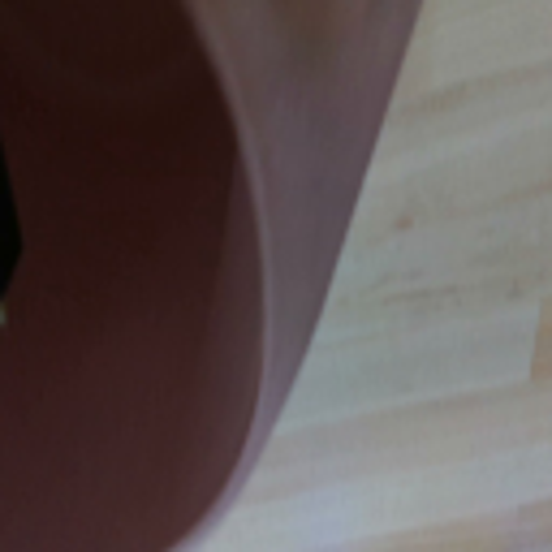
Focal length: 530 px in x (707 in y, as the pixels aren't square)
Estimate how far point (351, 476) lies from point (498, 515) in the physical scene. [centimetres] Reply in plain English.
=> The direct distance between point (498, 515) and point (351, 476) works out to 8.5 centimetres.
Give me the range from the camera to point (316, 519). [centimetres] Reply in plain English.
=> Measured from the camera, point (316, 519) is 27.8 centimetres away.
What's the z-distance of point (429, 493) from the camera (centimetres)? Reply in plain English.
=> Point (429, 493) sits 27.2 centimetres from the camera.
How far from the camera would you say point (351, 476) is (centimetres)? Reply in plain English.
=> From where the picture was taken, point (351, 476) is about 26.3 centimetres away.
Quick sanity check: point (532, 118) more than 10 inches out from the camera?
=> No
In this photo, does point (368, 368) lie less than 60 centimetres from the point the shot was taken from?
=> Yes
